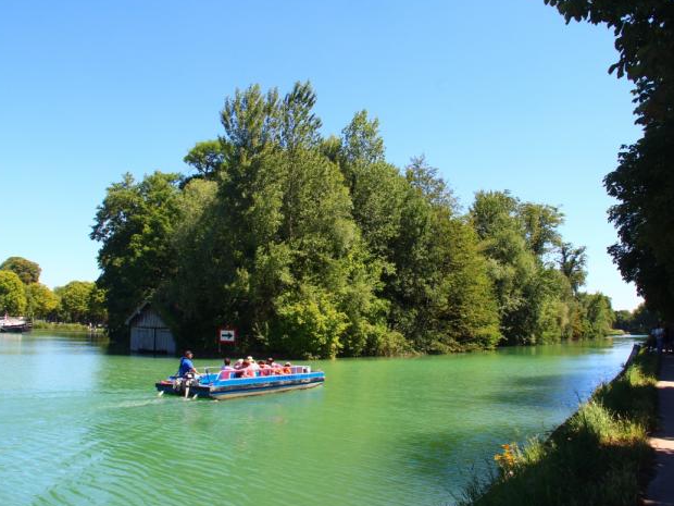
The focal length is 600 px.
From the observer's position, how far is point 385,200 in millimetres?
53495

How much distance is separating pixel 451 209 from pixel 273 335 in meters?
28.4

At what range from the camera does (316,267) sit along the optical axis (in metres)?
45.8

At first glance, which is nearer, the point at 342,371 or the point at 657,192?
the point at 657,192

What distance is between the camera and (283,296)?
141ft

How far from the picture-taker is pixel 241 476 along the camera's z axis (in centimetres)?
1197

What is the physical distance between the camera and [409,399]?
23538 mm

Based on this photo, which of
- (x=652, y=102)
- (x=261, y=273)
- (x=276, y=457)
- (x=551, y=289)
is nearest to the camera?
(x=652, y=102)

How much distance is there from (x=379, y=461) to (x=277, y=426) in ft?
16.8

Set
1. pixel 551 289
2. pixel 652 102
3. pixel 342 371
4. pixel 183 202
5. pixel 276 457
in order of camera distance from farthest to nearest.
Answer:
pixel 551 289
pixel 183 202
pixel 342 371
pixel 276 457
pixel 652 102

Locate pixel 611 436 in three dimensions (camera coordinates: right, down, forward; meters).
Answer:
(4.58, 3.06, 9.98)

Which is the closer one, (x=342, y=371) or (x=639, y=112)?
(x=639, y=112)

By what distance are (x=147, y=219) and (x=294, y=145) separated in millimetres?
21589

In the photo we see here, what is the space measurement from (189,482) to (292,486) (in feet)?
6.68

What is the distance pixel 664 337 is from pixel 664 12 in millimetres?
36789

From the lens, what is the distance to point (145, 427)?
55.8 feet

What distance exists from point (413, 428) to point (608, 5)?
42.8 ft

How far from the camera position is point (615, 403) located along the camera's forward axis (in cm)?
1285

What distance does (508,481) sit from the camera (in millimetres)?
7181

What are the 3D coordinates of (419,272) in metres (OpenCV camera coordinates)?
(7.67, 1.82, 55.76)

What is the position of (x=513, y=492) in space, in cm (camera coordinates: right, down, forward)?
(187, 253, 634)

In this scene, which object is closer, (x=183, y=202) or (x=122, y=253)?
(x=183, y=202)

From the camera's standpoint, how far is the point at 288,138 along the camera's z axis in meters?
45.9
